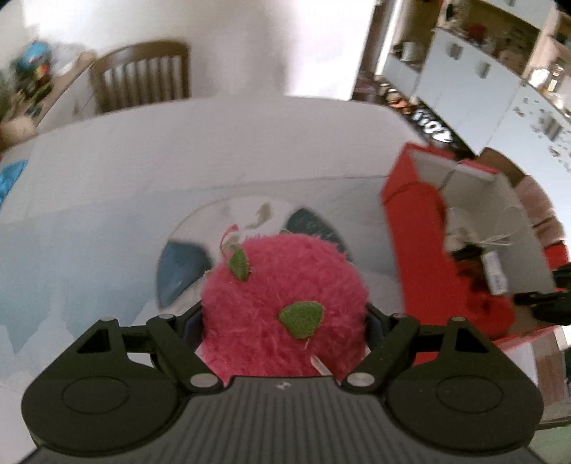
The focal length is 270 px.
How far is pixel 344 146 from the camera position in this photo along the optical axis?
48.2 centimetres

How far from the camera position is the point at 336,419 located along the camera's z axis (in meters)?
0.05

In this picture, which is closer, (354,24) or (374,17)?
(354,24)

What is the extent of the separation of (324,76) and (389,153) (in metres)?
0.96

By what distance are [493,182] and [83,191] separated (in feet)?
2.29

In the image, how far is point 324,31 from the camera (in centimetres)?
97.6

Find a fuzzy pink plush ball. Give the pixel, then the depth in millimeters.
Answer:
(281, 302), 111 millimeters

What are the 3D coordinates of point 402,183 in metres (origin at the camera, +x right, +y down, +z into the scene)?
(0.160, -0.073, 0.328)

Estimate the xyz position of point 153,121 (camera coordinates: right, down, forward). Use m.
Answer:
(-0.272, -0.246, 0.479)

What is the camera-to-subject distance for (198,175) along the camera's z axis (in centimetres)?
39.8

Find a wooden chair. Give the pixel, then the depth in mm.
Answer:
(142, 74), 894 mm

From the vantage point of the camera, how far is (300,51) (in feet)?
3.44

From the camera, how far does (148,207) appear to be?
13.94 inches

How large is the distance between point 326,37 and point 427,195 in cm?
116.3

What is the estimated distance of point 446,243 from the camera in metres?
0.32

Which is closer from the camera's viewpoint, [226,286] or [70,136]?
[226,286]

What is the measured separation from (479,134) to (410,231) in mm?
2110

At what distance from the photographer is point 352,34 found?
39.21 inches

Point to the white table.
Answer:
(178, 161)

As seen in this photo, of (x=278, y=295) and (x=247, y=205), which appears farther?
(x=247, y=205)
